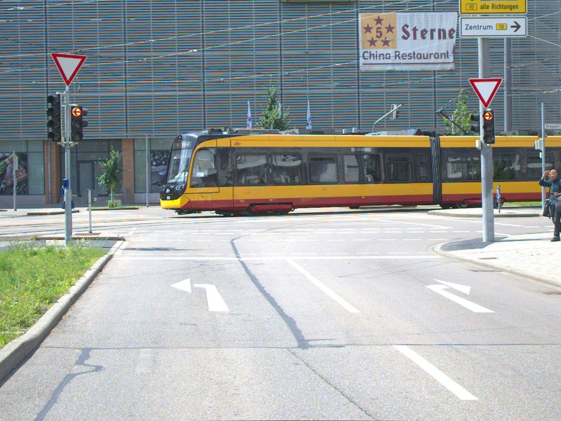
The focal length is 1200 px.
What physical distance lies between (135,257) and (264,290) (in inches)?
278

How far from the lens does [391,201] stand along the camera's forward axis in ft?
172

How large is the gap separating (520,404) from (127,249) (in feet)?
60.7

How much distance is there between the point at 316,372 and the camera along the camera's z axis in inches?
391

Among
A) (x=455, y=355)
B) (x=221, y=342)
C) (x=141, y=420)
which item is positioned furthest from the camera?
(x=221, y=342)

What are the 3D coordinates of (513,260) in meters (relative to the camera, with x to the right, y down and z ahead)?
(4.35, 0.93, 22.40)

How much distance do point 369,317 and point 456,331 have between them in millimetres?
1604

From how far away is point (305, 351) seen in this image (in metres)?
11.1

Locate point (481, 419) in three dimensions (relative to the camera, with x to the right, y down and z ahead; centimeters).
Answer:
(131, 136, 784)

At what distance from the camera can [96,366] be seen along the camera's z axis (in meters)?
10.1

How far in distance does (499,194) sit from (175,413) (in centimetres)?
4796

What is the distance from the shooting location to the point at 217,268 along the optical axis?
69.6 feet

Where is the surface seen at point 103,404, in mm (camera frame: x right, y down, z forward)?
(-1235, 1350, 8431)

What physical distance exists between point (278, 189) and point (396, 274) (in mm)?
29338

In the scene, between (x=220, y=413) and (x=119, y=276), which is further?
(x=119, y=276)

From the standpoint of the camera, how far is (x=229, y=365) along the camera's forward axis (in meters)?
10.2

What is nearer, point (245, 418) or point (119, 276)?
point (245, 418)

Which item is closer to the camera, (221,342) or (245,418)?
(245,418)

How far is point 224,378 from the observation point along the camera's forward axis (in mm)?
9533

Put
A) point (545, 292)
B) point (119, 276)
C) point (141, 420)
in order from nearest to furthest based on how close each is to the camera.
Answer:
point (141, 420)
point (545, 292)
point (119, 276)

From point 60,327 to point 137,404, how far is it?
4.47 metres

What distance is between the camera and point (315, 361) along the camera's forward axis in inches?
417

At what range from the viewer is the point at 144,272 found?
20.2 metres
